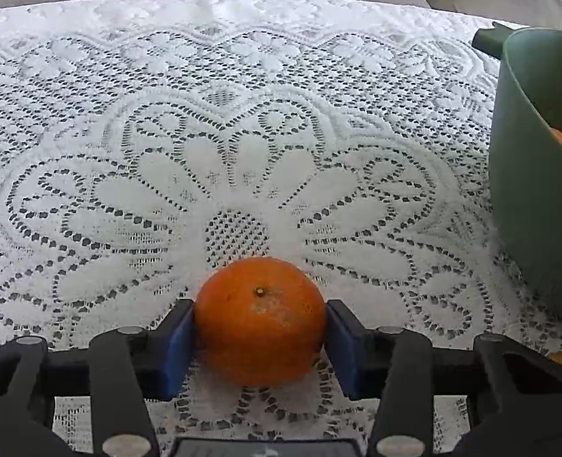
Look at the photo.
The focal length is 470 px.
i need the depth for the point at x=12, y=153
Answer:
~0.218 m.
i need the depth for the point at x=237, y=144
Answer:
~0.239 m.
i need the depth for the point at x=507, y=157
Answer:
~0.174 m.
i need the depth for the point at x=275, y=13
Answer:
~0.358 m.
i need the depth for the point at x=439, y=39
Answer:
~0.368 m.
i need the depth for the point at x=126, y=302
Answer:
~0.171 m.
